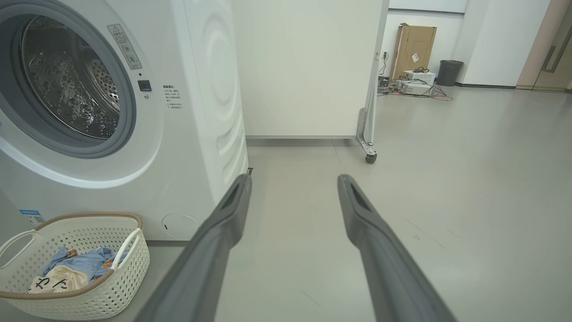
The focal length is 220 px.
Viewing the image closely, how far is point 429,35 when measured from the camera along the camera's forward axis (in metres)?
2.591

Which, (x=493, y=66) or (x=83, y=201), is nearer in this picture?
(x=83, y=201)

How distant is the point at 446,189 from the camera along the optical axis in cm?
90.1

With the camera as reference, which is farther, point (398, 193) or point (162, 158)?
point (398, 193)

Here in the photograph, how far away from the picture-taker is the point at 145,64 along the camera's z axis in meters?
0.411

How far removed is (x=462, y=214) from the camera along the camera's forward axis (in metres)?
0.771

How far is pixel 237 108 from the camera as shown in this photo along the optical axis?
0.818 metres

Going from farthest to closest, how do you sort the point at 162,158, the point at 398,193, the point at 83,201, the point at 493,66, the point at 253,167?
the point at 493,66 → the point at 253,167 → the point at 398,193 → the point at 83,201 → the point at 162,158

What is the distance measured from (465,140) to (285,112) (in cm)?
114.1

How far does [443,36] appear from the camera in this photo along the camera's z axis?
2.621 meters

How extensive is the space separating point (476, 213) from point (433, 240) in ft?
0.850

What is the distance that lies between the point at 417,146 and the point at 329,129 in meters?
0.553

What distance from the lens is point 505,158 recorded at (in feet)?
3.673

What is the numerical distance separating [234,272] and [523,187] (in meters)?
1.235

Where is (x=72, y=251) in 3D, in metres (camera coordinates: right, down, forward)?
(-0.550, 0.195, 0.541)

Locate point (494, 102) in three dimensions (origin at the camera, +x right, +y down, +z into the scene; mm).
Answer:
(2097, -736, 2097)

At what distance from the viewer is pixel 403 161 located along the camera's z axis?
111.2 cm
